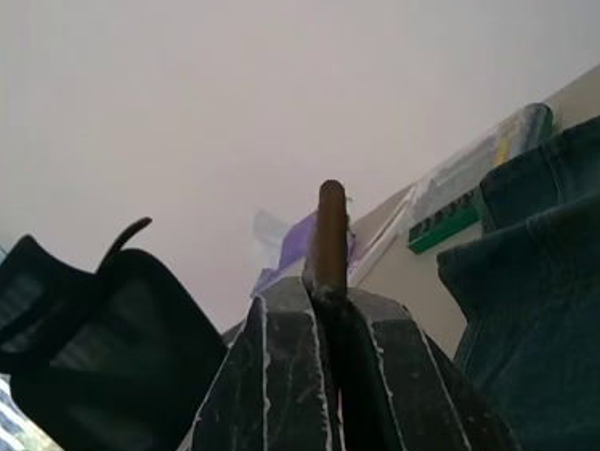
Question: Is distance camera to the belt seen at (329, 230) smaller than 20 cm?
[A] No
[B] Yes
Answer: [B] Yes

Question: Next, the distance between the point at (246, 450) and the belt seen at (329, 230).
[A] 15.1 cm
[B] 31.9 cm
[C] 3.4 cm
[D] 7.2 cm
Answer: [C] 3.4 cm

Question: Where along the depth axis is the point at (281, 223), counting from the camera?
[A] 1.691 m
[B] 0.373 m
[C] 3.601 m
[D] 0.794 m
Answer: [D] 0.794 m

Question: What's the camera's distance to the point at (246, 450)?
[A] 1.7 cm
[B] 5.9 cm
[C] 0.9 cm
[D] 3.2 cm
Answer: [B] 5.9 cm

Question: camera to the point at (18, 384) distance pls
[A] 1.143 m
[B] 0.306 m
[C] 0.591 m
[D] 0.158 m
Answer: [A] 1.143 m

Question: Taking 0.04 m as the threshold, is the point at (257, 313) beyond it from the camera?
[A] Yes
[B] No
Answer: [A] Yes

